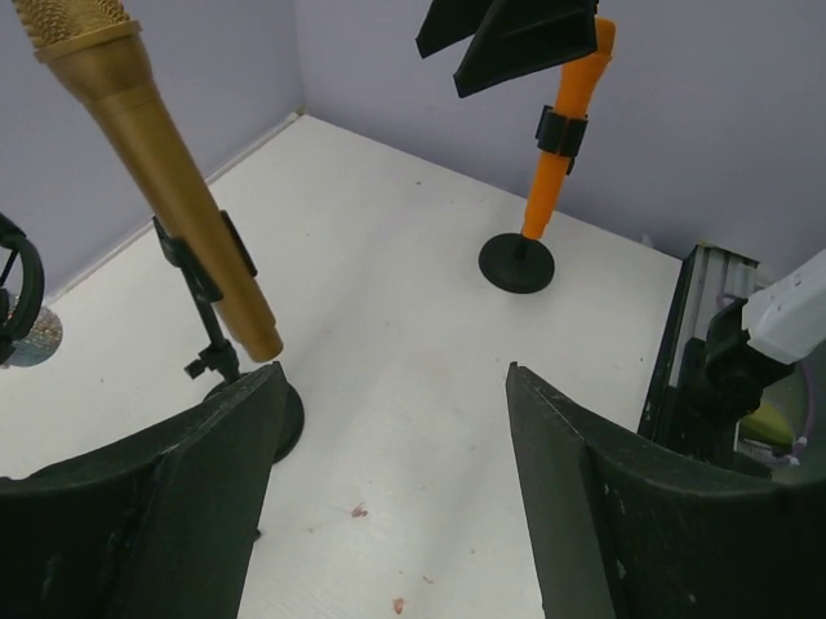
<question>At what distance from the camera does the clip stand seen at (220, 357) appear?</question>
<answer>approx. 43.7 cm</answer>
<question>how far sideways is the gold mic from the tool tip</question>
<answer>left by 14.5 cm</answer>
<question>Need the left-right offset of the clip stand seen at (220, 357) wrt the fingertips.</question>
<answer>left by 16.4 cm</answer>
<question>Please estimate how far the gold mic lies ahead of the gripper tips along its pointing axis.</question>
<answer>approx. 16.4 cm</answer>
